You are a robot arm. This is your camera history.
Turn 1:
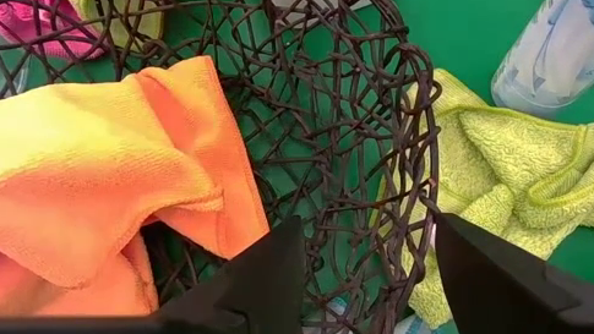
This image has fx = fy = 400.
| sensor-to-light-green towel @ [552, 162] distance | 0.262 m. |
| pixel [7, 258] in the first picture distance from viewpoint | 0.194 m. |
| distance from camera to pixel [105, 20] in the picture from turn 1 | 0.299 m. |
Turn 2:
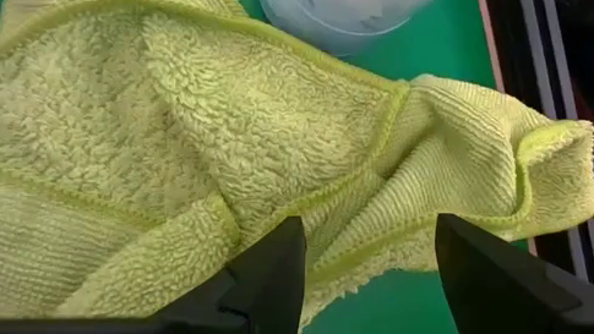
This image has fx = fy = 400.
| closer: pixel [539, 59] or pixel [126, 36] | Pixel [126, 36]. |
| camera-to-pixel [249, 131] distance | 0.126 m. |
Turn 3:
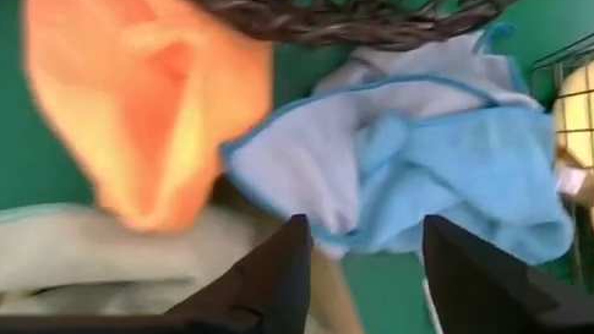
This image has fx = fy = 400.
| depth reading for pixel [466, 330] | 0.080 m. |
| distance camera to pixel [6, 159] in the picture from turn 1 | 0.181 m. |
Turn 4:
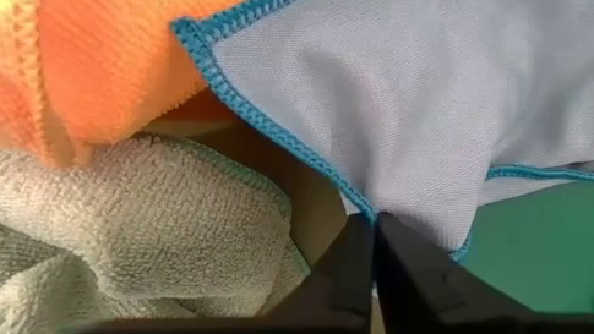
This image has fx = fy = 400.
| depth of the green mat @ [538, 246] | 0.164 m. |
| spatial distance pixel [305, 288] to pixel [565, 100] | 0.126 m. |
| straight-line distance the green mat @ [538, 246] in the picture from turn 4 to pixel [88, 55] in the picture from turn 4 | 0.176 m. |
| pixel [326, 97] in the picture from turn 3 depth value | 0.243 m. |
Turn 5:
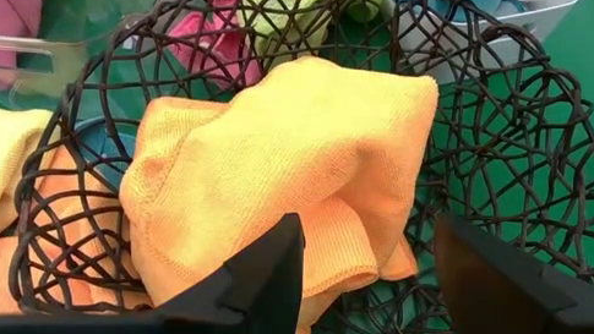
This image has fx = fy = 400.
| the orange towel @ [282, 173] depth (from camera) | 0.189 m. |
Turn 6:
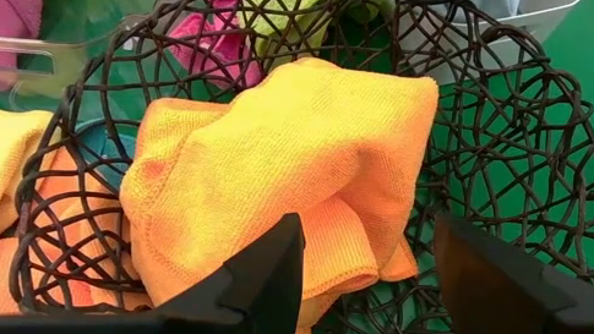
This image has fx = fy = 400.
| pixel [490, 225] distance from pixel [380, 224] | 0.118 m. |
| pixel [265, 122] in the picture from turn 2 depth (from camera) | 0.127 m. |
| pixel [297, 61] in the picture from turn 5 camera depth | 0.245 m. |
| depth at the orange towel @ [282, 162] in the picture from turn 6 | 0.191 m. |
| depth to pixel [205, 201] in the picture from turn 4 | 0.120 m. |
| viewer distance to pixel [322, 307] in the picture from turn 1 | 0.254 m. |
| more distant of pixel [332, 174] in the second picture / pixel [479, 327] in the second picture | Pixel [332, 174] in the second picture. |
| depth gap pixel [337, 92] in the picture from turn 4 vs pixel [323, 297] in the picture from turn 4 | 0.043 m. |
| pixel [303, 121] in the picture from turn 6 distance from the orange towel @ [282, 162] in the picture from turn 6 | 0.026 m. |
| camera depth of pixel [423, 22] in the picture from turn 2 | 0.177 m. |
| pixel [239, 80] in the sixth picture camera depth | 0.332 m. |
